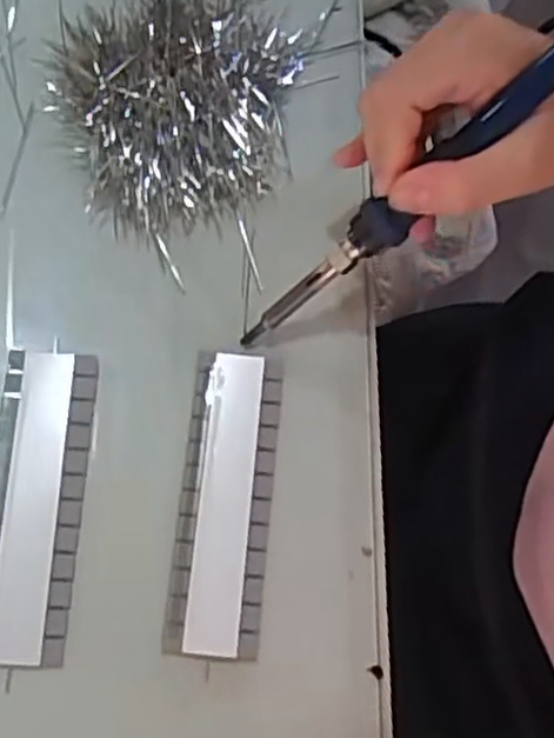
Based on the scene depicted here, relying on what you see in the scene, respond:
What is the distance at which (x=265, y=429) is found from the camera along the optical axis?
385 mm

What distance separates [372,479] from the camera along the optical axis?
15.30 inches

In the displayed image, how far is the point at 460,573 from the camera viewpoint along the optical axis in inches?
18.96

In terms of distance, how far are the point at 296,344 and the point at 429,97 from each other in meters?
0.127

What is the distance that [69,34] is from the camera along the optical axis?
16.75 inches

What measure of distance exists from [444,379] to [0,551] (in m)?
0.295

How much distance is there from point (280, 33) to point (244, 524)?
26.3 centimetres

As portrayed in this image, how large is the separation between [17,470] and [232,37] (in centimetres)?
25.5

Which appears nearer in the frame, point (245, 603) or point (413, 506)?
point (245, 603)

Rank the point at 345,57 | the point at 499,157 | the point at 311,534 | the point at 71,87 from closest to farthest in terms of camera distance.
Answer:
the point at 499,157 → the point at 311,534 → the point at 71,87 → the point at 345,57

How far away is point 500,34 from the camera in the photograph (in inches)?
13.21

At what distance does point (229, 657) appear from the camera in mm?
351

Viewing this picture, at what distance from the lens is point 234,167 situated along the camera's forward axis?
0.419 m

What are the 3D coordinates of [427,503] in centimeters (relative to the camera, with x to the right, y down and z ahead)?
(8.4, 7.5, 49.9)

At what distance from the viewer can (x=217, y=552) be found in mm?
362

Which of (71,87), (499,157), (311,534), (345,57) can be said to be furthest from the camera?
(345,57)

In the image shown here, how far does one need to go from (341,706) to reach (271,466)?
0.099 metres

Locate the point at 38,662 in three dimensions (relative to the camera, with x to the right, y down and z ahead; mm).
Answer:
(-93, 113, 337)

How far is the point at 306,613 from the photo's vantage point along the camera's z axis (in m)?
0.365

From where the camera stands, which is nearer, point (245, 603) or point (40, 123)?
point (245, 603)

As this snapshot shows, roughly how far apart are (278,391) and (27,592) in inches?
5.36

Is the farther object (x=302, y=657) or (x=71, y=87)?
(x=71, y=87)

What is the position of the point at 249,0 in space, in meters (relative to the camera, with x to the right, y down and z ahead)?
(-0.015, -0.201, 0.458)
